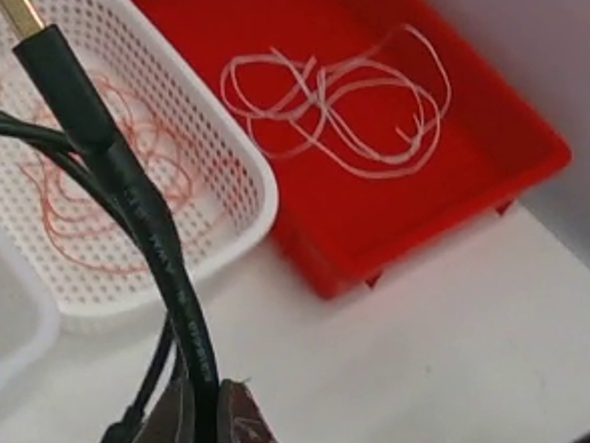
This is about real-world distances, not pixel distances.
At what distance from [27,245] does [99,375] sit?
13.8cm

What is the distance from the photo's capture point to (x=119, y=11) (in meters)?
0.76

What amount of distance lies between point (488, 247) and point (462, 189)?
68mm

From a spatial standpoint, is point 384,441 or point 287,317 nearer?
point 384,441

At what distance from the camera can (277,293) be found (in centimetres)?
70.8

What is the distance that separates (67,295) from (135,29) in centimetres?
26.8

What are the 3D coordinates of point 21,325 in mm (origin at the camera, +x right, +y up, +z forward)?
(-202, -76, 559)

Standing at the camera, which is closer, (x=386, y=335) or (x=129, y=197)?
(x=129, y=197)

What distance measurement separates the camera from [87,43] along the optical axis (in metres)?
0.80

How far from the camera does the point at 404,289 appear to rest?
743 millimetres

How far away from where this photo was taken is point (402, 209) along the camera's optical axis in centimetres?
79.1

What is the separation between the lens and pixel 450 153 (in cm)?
84.8

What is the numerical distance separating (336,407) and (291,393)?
0.04 metres

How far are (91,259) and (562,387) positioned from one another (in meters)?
0.44

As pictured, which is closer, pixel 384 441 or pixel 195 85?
pixel 384 441

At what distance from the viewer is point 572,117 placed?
0.84 meters

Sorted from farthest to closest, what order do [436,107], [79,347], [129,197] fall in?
[436,107]
[79,347]
[129,197]

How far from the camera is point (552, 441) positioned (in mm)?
687

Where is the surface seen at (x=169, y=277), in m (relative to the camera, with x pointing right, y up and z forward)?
(-0.022, -0.010, 0.139)

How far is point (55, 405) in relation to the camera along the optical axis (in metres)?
0.60

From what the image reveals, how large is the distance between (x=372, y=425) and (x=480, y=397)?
4.20 inches

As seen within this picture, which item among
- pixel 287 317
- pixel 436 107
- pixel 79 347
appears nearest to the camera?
pixel 79 347

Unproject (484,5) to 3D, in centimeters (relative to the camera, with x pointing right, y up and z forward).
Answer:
(19.3, 22.0, 86.0)
